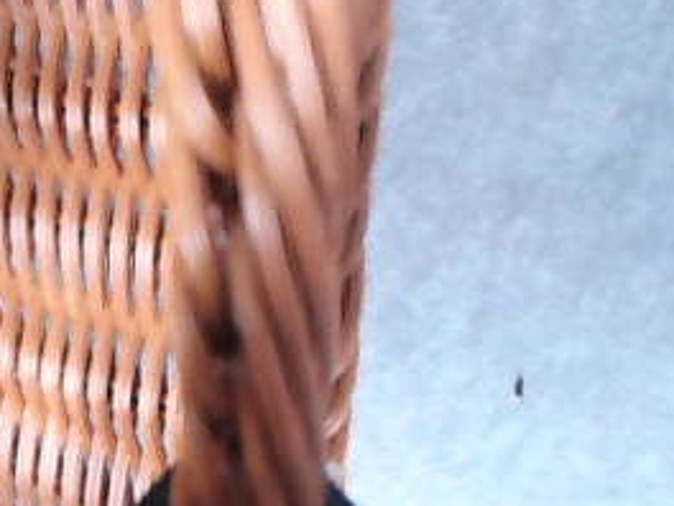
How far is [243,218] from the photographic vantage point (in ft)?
0.313

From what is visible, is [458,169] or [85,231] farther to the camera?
[458,169]

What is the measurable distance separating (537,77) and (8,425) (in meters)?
0.169

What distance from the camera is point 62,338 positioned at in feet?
0.605

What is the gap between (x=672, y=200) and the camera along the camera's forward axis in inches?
11.71

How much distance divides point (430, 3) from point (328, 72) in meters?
0.221

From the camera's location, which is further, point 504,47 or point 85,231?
point 504,47

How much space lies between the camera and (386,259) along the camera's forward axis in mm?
317

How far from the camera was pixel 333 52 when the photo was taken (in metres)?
0.092

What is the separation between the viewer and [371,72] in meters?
0.101

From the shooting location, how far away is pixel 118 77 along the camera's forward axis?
0.171 meters

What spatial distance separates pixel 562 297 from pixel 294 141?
0.224 m

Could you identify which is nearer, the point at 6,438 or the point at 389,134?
the point at 6,438

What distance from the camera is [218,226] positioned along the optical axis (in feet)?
0.317

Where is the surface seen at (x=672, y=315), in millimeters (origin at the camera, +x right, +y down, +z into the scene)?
(85, 16, 301)

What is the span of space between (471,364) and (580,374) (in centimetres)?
2.9

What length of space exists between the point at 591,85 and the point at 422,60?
44 millimetres

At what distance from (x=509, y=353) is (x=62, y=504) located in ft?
0.506

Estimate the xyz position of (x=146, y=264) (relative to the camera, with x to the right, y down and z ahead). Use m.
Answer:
(-0.029, 0.002, 0.173)

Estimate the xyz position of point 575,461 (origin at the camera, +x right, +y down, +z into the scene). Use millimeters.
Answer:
(63, 56, 311)

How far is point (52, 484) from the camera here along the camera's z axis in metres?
0.189
